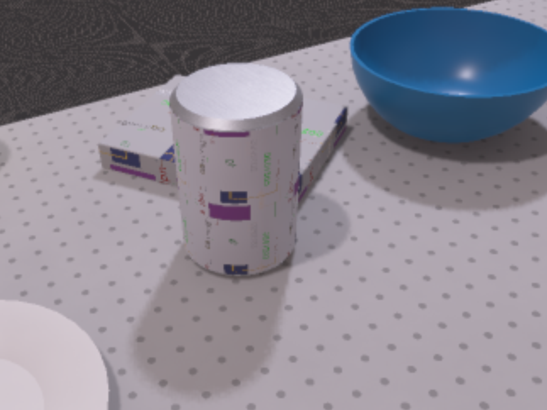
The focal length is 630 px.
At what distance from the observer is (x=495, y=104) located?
1.496 feet

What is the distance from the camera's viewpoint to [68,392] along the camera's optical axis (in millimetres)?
309

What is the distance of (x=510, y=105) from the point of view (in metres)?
0.461

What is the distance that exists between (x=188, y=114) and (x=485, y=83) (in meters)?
0.327

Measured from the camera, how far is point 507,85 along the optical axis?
55.8cm

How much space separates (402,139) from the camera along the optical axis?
52.7cm

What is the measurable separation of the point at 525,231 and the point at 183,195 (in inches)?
8.96

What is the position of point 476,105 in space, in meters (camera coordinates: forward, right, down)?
(0.456, 0.137, -0.066)

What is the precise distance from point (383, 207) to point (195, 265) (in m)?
0.141

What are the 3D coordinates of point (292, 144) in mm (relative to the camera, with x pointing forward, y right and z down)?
(355, 9, -32)

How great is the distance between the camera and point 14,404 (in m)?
0.310

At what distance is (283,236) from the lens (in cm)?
38.9

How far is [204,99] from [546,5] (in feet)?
1.788

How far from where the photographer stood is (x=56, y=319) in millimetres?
345

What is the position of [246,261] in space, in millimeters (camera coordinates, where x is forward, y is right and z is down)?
(384, -17, 35)

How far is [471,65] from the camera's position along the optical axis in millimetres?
580
